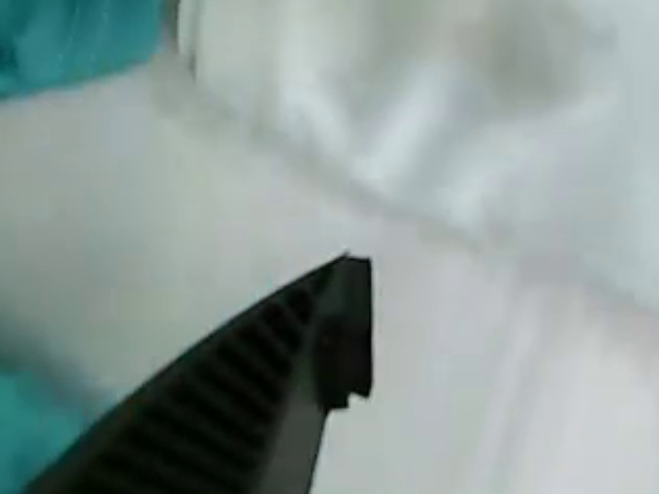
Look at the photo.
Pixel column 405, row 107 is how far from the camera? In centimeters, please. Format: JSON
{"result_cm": 17.6}
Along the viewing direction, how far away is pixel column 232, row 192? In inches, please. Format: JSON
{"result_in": 7.4}
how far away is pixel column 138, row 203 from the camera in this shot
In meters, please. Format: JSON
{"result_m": 0.191}
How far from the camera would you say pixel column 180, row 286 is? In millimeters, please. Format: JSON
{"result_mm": 196}
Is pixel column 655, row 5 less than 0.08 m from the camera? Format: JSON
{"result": false}
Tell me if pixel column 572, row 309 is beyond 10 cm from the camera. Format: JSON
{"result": true}
